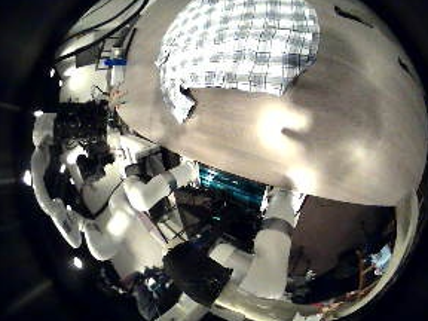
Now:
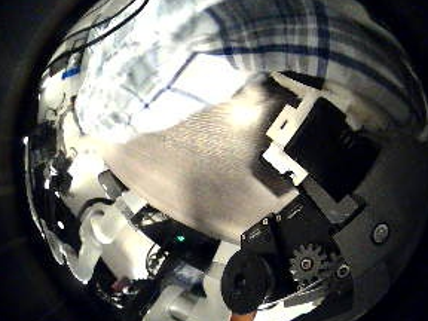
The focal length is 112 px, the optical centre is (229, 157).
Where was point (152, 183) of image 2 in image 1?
[233, 134]
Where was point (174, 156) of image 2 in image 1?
[268, 105]
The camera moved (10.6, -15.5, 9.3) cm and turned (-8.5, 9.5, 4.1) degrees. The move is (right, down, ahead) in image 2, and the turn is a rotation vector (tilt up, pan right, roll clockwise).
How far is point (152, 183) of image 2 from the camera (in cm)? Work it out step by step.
Same point in image 1: (233, 134)
Lens distortion: too large to triangulate
Estimated depth: about 19.0 cm
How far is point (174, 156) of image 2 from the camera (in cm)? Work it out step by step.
Same point in image 1: (268, 105)
Lens distortion: too large to triangulate
Estimated depth: about 12.8 cm
